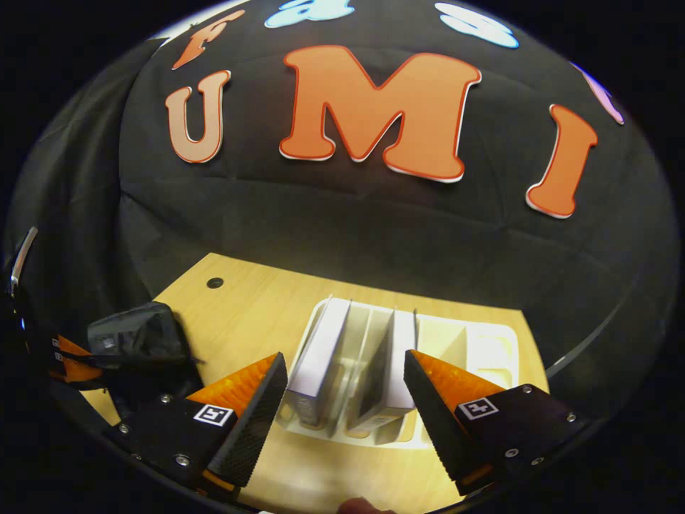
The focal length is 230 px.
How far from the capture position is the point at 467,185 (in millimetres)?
387

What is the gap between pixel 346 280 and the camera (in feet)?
2.166

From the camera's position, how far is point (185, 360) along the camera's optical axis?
0.332 m

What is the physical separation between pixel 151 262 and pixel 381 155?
932 mm

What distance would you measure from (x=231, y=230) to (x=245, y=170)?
225 millimetres

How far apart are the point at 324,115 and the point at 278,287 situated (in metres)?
0.513

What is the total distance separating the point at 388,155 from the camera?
15.34 inches

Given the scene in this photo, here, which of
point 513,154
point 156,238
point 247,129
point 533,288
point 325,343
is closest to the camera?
point 325,343

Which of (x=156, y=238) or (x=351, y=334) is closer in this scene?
(x=351, y=334)

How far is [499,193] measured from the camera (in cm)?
37.3

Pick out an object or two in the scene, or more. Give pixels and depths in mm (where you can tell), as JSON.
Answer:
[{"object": "schoolbag", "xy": [135, 336]}, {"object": "bookshelf", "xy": [492, 350], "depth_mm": 284}]

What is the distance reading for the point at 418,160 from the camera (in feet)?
1.246

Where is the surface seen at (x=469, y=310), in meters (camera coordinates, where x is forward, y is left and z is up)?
(0.608, -0.389, -0.184)

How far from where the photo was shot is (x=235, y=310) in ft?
1.748

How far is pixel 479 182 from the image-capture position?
0.374 metres

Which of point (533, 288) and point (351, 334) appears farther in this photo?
point (533, 288)

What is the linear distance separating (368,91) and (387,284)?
53.6cm

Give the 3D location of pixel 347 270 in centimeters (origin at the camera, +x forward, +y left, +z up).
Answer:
(62.8, -1.5, -4.3)
